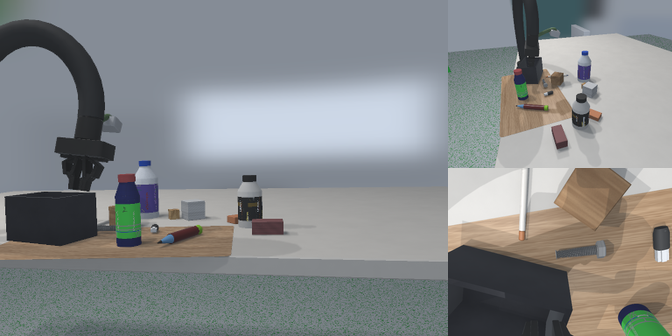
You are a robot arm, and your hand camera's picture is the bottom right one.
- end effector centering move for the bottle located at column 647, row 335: 11.3 cm right; 2.2 cm down.
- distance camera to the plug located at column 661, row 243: 19.0 cm.
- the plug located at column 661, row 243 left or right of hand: Right.
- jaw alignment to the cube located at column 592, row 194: 4.1 cm right; 11.9 cm up.
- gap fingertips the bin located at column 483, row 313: 12.4 cm.
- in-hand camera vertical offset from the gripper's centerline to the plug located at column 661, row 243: 7.6 cm up.
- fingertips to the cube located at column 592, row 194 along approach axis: 2.0 cm.
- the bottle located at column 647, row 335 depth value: 18.7 cm.
